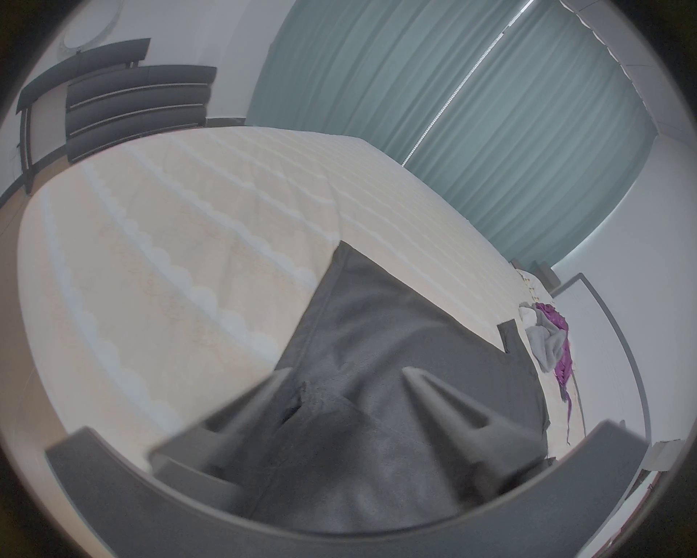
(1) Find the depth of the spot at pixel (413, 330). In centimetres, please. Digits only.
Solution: 20.0
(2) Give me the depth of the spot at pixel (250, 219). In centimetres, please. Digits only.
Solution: 19.1
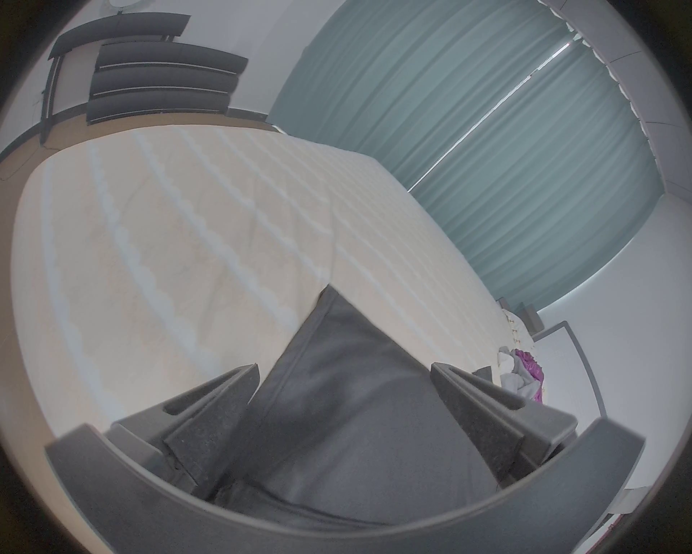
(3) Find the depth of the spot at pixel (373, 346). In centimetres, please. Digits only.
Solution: 21.3
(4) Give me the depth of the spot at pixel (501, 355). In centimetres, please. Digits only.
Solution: 52.1
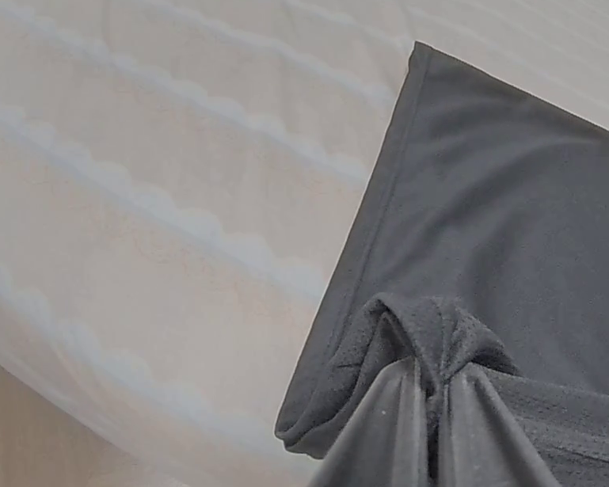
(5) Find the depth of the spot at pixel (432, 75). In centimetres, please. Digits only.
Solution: 29.0
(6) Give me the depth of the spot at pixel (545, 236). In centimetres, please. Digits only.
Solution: 22.7
